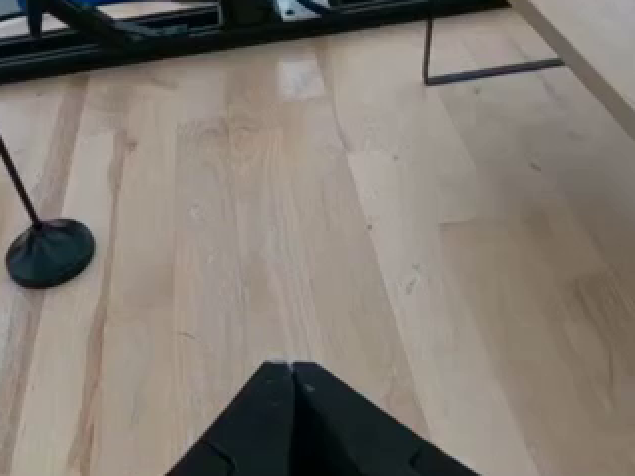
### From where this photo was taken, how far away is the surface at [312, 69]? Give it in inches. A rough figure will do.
26 inches.

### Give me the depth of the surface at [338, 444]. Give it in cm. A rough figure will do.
7 centimeters.

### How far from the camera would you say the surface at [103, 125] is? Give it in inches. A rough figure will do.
24 inches.

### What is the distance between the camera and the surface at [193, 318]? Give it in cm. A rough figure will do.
42 centimeters.

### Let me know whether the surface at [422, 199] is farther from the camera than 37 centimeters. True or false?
True.

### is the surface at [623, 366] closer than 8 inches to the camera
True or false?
False.

